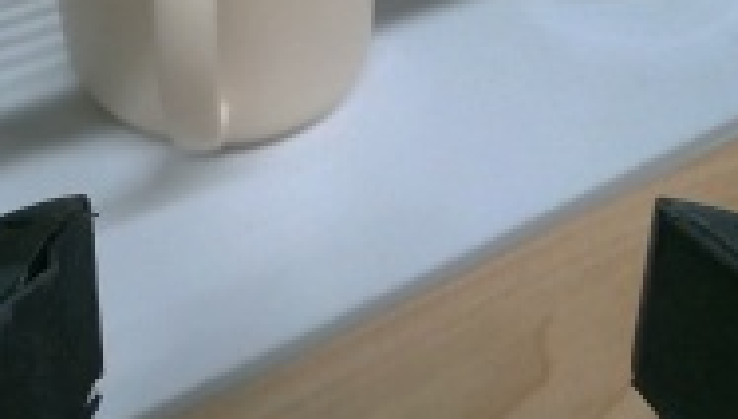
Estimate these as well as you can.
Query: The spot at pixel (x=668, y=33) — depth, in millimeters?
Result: 277 millimeters
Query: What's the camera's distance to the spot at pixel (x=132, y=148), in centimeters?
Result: 22.2 centimeters
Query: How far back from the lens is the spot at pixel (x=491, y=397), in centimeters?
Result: 20.9 centimeters
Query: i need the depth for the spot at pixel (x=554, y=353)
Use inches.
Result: 8.6 inches
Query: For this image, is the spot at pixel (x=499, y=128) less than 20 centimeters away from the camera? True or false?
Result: false
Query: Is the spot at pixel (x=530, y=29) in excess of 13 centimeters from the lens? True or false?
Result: true
